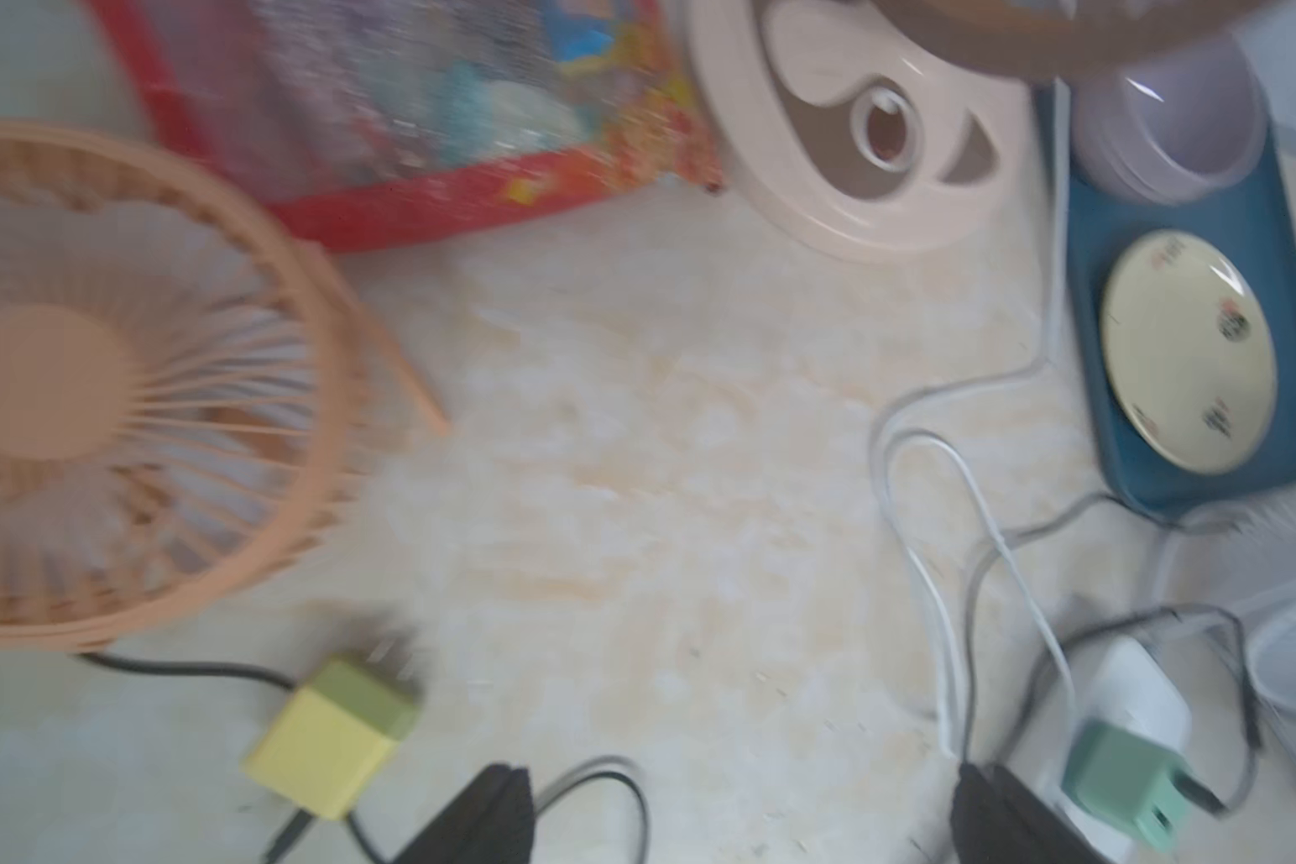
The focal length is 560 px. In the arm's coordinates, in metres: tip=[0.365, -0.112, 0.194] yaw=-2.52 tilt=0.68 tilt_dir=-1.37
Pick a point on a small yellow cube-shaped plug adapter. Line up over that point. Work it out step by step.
Small yellow cube-shaped plug adapter: pixel (329, 737)
Going straight down, the gripper lands at: (599, 610)
Offset right in the picture ~ -0.097 m
Offset up in the picture ~ -0.035 m
Picture right, in the arm's axes = (cos(yaw), sin(yaw)) = (cos(-2.52), sin(-2.52)) = (-0.813, -0.582)
Picture up, in the arm's axes = (-sin(yaw), cos(yaw)) = (0.582, -0.813)
Move = offset right * picture right + offset up * picture up = -0.097 * (-0.813, -0.582) + (-0.035) * (0.582, -0.813) = (0.058, 0.085) m
Target = tip + move = (0.365, -0.112) + (0.058, 0.085) = (0.423, -0.027) m
Distance to move = sqrt(0.058**2 + 0.085**2) = 0.103 m
Lined up to begin with (within 0.02 m)? 0.103 >= 0.02, so no
